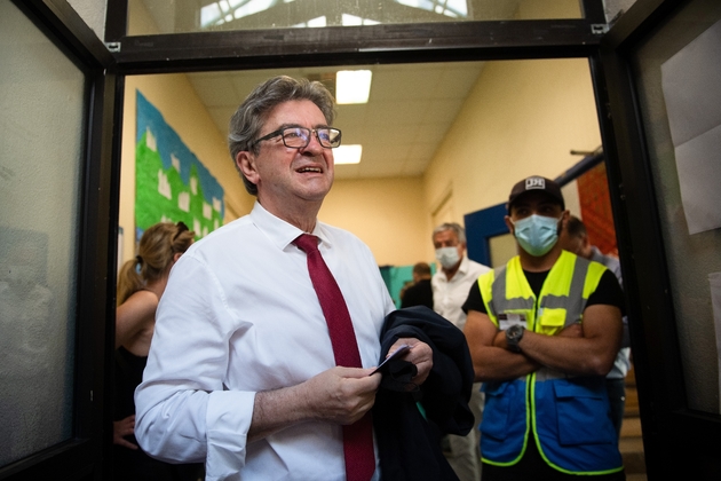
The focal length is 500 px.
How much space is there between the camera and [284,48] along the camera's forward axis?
1324mm

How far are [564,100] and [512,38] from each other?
1950mm

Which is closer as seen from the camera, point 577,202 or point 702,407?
point 702,407

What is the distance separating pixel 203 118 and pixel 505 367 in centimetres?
272

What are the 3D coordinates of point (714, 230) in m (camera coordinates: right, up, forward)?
(0.76, 0.02, 1.08)

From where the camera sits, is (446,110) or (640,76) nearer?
(640,76)

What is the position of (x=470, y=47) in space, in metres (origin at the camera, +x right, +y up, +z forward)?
(0.29, 0.51, 1.33)

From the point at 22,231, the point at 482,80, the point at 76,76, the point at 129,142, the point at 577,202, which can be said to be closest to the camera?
the point at 22,231

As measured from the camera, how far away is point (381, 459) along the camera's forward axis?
1.05m

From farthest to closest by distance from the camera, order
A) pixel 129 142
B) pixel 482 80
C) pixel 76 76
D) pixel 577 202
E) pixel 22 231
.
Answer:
pixel 482 80, pixel 577 202, pixel 129 142, pixel 76 76, pixel 22 231

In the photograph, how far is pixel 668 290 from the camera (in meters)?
1.20

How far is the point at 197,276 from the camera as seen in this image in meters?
1.03

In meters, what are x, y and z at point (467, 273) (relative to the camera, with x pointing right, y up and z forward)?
(0.65, -0.20, 3.06)

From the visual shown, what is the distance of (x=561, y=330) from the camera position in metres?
1.65

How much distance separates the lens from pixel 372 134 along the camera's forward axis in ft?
16.7

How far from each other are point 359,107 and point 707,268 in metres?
3.51

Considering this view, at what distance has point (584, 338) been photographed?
5.20 feet

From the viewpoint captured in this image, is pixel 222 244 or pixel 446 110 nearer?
pixel 222 244

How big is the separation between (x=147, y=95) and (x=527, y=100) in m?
2.51

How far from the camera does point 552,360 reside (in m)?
1.57

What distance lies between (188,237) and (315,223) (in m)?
1.07

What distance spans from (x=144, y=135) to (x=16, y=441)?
6.38 ft

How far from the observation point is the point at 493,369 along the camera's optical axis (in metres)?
1.67
